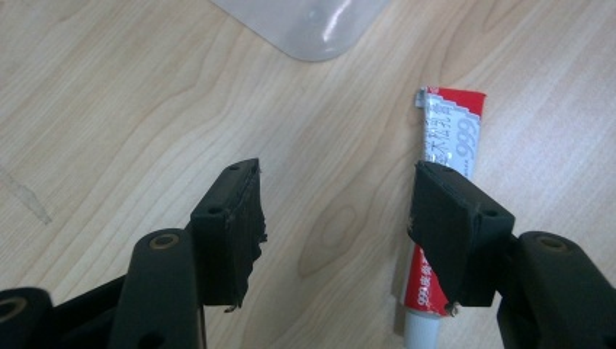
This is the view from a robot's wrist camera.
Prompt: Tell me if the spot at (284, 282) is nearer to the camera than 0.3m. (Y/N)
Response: Y

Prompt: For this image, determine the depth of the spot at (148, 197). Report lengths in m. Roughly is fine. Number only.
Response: 0.18

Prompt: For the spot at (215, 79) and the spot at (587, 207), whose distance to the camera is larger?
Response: spot at (215, 79)

